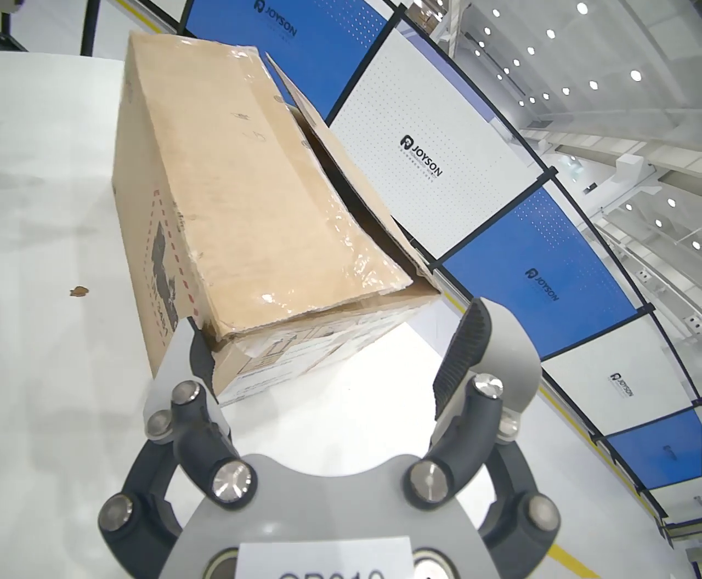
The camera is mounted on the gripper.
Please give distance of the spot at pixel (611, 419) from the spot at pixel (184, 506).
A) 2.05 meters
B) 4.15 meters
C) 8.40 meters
B)
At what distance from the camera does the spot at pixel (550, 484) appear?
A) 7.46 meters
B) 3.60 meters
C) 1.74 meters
C)
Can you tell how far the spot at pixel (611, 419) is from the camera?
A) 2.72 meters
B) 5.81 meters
A)
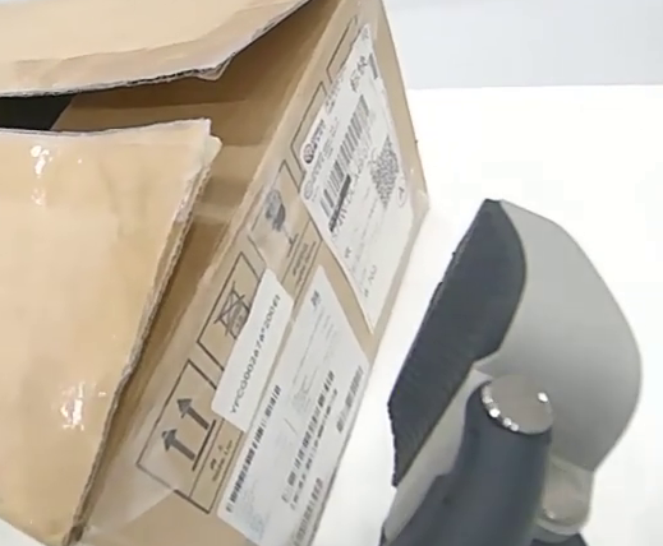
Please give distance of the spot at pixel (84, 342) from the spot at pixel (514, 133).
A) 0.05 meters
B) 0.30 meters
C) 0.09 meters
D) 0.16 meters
B)
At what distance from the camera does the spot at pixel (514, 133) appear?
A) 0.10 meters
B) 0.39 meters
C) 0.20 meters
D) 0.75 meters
B)
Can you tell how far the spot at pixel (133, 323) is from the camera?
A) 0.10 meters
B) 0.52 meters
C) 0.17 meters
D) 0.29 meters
C)
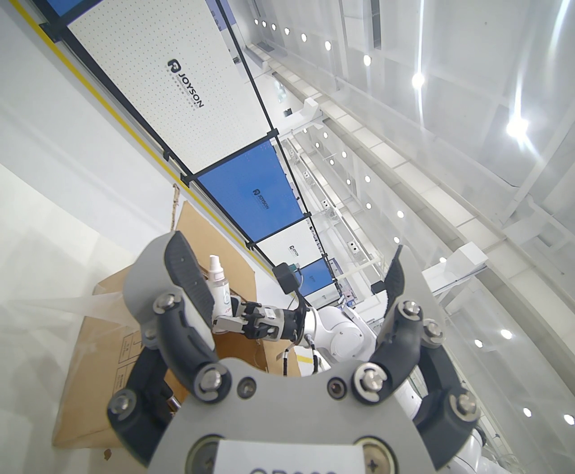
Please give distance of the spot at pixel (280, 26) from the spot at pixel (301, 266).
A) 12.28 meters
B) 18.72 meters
A)
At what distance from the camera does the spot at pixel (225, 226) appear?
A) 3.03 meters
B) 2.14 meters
A)
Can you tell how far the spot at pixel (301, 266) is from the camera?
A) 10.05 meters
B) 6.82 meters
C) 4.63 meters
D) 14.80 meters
C)
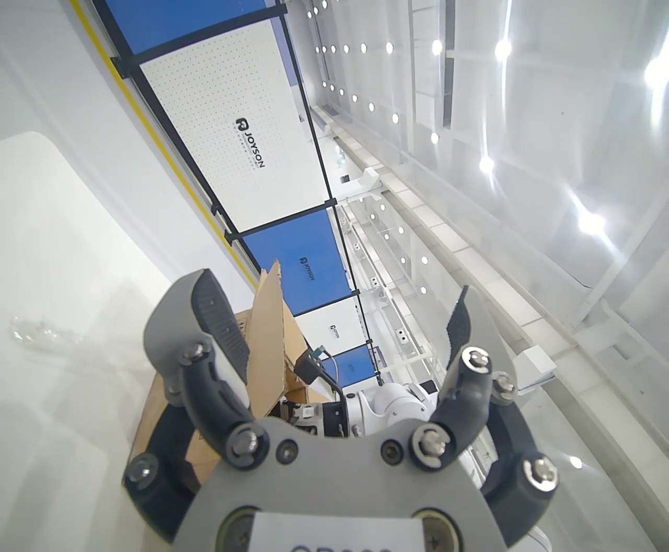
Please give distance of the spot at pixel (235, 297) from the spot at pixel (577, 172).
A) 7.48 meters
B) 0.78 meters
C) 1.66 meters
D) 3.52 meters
A)
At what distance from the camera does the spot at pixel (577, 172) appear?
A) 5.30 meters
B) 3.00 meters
A)
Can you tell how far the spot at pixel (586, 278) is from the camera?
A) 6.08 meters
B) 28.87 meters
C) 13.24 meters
A)
